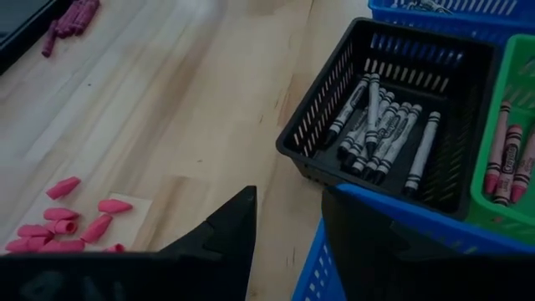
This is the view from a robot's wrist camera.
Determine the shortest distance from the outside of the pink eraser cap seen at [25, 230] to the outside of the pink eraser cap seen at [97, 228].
28 millimeters

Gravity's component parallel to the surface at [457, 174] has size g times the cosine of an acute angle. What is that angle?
7°

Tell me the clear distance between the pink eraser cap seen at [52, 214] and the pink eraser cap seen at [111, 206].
19 millimeters

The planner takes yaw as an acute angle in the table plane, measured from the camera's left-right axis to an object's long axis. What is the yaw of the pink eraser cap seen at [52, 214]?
0°

